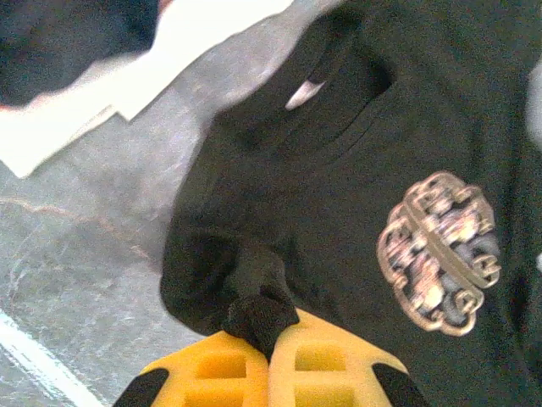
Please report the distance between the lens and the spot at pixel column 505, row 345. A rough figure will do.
Estimated at 31 centimetres.

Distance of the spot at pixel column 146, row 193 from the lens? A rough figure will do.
That's 22 centimetres.

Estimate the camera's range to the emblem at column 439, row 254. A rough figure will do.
30 centimetres, roughly.

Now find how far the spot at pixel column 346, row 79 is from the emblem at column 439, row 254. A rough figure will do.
I get 17 centimetres.

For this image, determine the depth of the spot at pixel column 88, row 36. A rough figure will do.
The depth is 16 centimetres.

